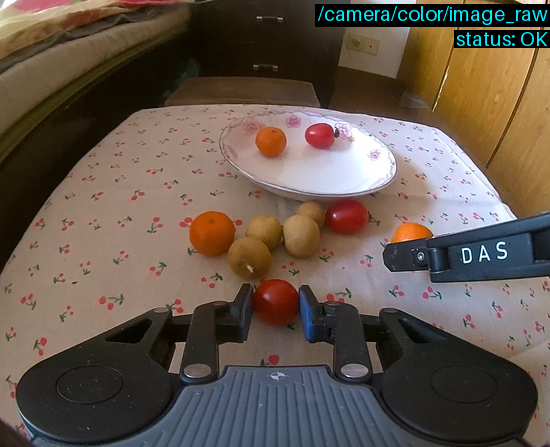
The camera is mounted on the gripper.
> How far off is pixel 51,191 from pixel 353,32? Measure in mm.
1443 millimetres.
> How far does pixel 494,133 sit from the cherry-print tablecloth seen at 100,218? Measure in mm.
1007 millimetres.
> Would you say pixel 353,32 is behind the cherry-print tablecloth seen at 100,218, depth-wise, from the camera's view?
Yep.
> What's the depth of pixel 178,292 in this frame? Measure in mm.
168 millimetres.
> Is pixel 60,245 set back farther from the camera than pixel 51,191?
Nope.
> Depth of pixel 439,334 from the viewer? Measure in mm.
71 millimetres.
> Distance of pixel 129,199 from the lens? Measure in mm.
226 millimetres.
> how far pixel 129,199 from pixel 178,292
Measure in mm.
116 millimetres.
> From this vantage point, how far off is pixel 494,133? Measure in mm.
611 millimetres.
